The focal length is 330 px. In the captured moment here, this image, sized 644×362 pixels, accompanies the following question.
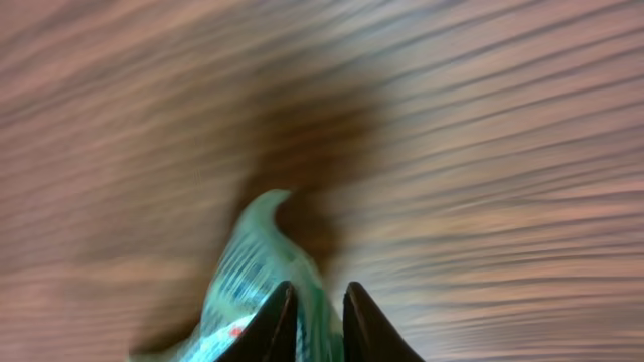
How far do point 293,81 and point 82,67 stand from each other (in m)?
0.08

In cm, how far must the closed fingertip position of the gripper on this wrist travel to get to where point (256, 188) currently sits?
5.3

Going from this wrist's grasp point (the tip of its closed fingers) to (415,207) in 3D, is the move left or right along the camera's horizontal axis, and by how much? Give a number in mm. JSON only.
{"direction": "right", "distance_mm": 38}

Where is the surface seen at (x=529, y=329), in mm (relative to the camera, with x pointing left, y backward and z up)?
(-91, -139, -64)

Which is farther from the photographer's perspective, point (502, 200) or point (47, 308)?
point (47, 308)

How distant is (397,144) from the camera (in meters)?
0.12

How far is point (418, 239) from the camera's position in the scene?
0.431ft

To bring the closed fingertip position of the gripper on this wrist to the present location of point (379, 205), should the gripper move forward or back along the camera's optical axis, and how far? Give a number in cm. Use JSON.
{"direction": "forward", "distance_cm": 3.4}

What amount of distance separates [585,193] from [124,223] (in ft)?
0.60

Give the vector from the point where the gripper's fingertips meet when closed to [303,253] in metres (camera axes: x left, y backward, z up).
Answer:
(0.006, -0.041, 0.004)

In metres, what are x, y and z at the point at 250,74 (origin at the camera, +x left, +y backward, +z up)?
(0.025, -0.119, 0.038)

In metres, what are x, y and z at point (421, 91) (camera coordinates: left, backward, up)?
(-0.037, -0.117, 0.032)

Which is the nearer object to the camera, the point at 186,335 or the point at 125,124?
the point at 125,124

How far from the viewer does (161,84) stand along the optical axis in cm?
12.2

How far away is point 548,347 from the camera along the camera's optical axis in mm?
141

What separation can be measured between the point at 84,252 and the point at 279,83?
114 millimetres

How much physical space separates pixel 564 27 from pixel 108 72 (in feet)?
0.53

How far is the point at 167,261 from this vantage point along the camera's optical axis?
14.1 centimetres

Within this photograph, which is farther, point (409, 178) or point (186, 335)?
point (186, 335)

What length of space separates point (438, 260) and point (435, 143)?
0.05 meters

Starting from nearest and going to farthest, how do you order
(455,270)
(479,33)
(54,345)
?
1. (479,33)
2. (455,270)
3. (54,345)

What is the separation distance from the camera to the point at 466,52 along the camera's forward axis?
11.3 centimetres

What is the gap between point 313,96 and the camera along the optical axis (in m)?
0.12

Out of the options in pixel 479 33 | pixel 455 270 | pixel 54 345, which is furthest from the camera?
pixel 54 345

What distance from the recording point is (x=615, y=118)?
115 mm

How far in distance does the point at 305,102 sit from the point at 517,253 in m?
0.10

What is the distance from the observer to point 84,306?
14.9cm
